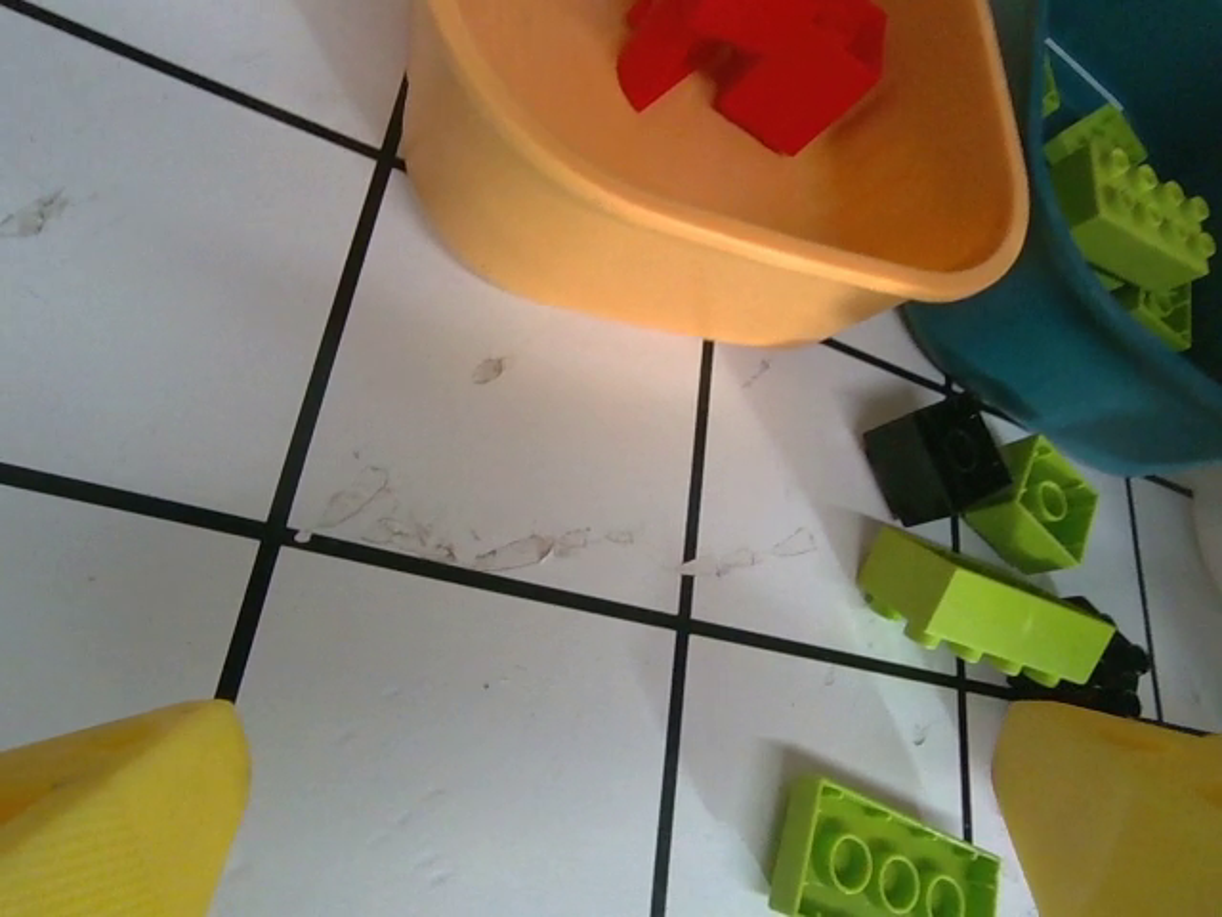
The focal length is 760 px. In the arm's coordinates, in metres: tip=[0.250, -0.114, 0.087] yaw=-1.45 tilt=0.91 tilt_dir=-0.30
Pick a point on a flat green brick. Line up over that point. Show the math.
Flat green brick: at (883, 862)
Spot straight below the gripper: (442, 733)
Error right in the image: about 0.108 m
Error up in the image: about -0.030 m
Image right, in the arm's axes = (cos(yaw), sin(yaw)) = (cos(-1.45), sin(-1.45)) = (0.121, -0.993)
Image up, in the arm's axes = (-sin(yaw), cos(yaw)) = (0.993, 0.121)
Move = error right * image right + error up * image up = 0.108 * (0.121, -0.993) + (-0.030) * (0.993, 0.121) = (-0.017, -0.111) m
Goal = tip + move = (0.250, -0.114) + (-0.017, -0.111) = (0.233, -0.225) m
Length of the move = sqrt((-0.017)^2 + (-0.111)^2) = 0.112 m
Lined up already (within 0.02 m)? 0.112 >= 0.02, so no
